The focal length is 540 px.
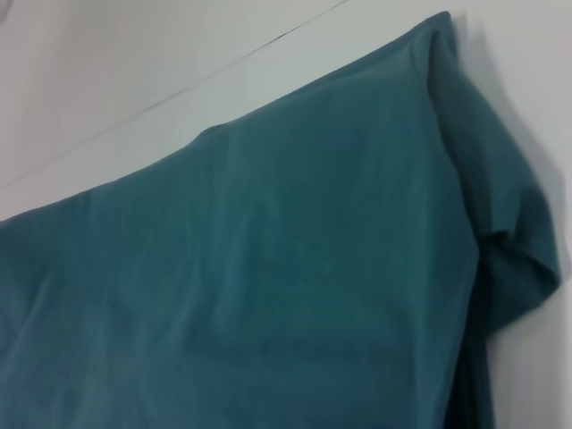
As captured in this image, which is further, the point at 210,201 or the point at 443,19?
the point at 210,201

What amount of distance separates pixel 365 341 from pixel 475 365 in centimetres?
4.4

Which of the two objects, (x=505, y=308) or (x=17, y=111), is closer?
(x=505, y=308)

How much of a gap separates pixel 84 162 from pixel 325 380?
1.174ft

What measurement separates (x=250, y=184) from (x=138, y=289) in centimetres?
10.3

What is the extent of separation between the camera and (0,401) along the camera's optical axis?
1.323 ft

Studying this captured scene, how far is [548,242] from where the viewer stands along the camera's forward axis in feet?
0.713

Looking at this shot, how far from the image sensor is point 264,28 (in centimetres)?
41.0

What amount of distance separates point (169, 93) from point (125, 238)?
13.8cm

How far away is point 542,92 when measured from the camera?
0.811ft

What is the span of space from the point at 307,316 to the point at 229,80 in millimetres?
218

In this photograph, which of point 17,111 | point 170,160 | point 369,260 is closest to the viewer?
point 369,260

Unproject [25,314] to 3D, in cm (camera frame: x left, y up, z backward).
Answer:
(21.0, -7.6, -43.3)

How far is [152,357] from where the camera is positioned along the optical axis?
0.311 metres

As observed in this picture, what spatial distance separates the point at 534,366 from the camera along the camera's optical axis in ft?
0.677

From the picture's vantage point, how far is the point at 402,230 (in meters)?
0.248

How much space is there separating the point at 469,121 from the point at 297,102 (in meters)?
0.117

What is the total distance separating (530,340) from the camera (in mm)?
211

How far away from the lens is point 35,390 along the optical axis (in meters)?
0.378

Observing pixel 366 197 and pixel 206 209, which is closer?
pixel 366 197

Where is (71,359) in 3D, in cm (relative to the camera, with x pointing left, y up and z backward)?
(14.8, -9.5, -36.7)

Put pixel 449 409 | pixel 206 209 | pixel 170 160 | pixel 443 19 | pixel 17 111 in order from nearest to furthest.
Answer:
pixel 449 409, pixel 443 19, pixel 206 209, pixel 170 160, pixel 17 111

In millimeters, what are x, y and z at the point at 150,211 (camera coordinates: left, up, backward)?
(100, 5, -388)
